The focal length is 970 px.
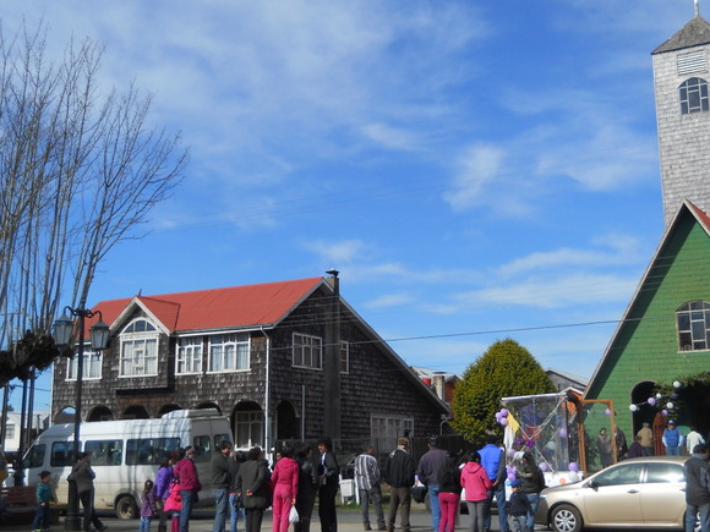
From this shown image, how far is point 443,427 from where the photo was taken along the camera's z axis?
170ft

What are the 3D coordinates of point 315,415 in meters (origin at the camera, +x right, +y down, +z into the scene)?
(-1.74, 6.52, 42.55)

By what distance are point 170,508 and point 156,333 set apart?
2574cm

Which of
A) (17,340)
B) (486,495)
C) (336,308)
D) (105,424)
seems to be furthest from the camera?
(336,308)

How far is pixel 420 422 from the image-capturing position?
162ft

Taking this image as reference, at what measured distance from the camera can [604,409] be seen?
30.4 meters

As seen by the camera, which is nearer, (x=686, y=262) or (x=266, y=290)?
(x=686, y=262)

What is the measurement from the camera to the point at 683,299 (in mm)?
33907

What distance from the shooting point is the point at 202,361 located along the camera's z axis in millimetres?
41704

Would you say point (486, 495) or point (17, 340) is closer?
point (486, 495)

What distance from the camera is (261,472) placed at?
16019 mm

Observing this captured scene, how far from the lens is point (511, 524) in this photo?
14991mm

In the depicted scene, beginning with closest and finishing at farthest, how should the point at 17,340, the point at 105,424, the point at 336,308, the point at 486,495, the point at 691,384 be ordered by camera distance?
1. the point at 486,495
2. the point at 17,340
3. the point at 105,424
4. the point at 691,384
5. the point at 336,308

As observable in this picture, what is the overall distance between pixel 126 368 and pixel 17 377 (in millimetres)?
22564

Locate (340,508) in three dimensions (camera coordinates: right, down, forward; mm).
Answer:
(-398, 6845, 27581)

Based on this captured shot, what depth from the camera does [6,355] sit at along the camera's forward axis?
67.7ft

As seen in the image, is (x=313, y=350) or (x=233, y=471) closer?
(x=233, y=471)

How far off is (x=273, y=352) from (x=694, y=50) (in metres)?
20.5

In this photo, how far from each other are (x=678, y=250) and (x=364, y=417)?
17.1 meters

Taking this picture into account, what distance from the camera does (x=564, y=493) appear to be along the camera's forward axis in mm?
17163

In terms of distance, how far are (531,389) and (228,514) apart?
2416 centimetres

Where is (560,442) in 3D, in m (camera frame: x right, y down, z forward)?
(4.77, 4.10, 22.67)

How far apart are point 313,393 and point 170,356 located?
6.46m
